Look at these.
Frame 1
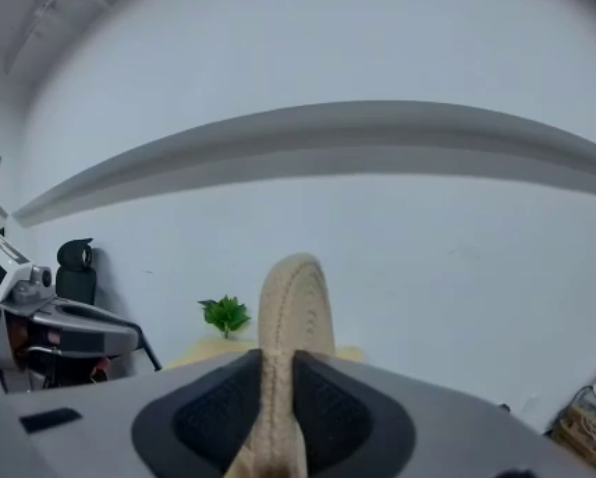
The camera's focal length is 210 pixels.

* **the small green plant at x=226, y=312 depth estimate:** 70.6 centimetres
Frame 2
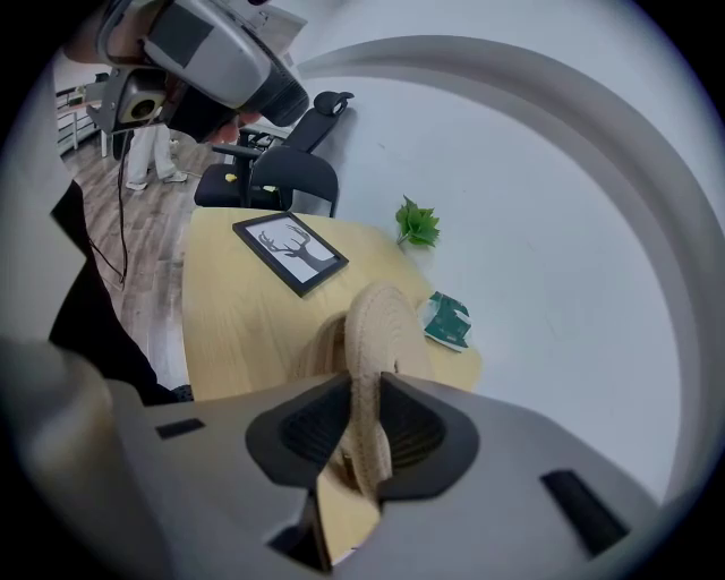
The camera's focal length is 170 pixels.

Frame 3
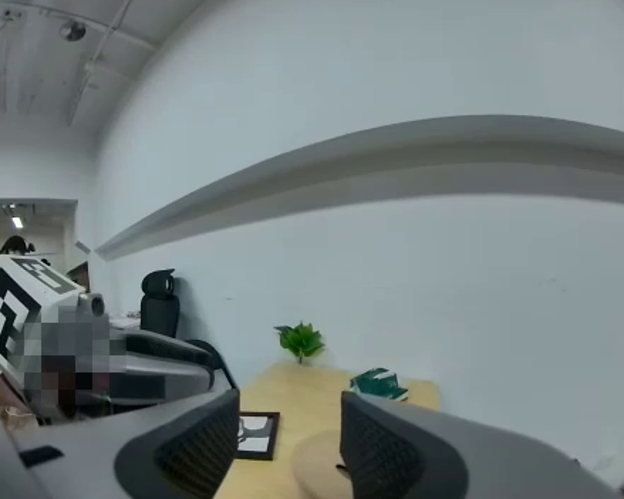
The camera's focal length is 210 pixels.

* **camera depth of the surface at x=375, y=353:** 68.0 centimetres
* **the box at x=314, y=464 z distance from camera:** 26.2 centimetres
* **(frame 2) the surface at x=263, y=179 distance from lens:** 60.4 centimetres
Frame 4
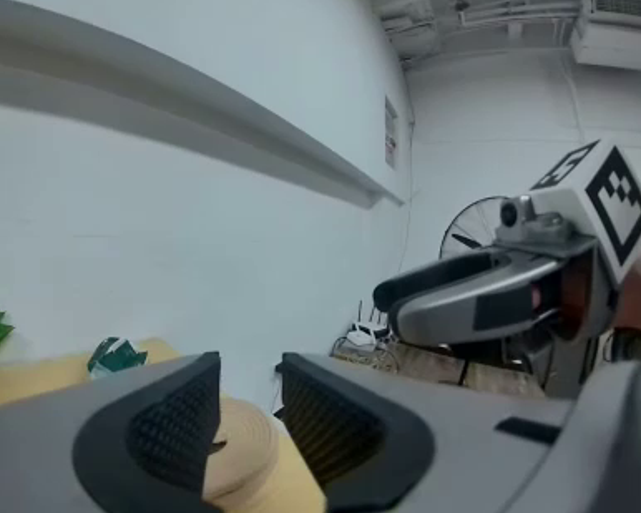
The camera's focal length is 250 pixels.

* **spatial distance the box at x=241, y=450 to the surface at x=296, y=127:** 94.4 centimetres
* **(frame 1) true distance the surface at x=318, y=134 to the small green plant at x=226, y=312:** 71.1 centimetres
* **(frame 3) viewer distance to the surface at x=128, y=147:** 137.1 centimetres
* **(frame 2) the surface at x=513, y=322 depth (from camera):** 40.1 centimetres
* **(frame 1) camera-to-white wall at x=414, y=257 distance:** 64.8 centimetres
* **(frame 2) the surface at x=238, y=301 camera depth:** 21.6 centimetres
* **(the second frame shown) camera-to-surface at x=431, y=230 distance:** 53.7 centimetres
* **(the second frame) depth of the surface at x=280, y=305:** 25.2 centimetres
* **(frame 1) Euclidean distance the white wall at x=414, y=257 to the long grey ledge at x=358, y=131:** 45.4 centimetres
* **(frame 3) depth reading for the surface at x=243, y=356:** 94.3 centimetres
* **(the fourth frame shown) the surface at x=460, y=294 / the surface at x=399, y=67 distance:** 326.4 centimetres
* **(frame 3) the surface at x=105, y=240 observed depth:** 159.8 centimetres
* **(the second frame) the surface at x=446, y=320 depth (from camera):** 36.7 centimetres
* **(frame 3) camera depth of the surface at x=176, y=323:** 93.1 centimetres
